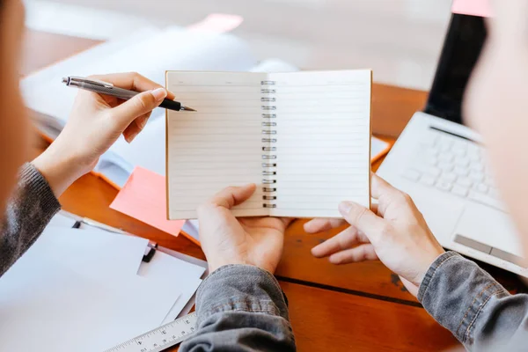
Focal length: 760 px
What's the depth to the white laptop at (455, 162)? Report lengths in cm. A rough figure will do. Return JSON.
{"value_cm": 94}
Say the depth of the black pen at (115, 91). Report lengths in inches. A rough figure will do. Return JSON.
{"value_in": 31}
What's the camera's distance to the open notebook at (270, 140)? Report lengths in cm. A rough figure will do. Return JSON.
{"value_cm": 82}
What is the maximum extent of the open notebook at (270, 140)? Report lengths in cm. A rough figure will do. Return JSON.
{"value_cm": 22}
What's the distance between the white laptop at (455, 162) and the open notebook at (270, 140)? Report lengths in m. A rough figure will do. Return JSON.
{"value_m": 0.26}
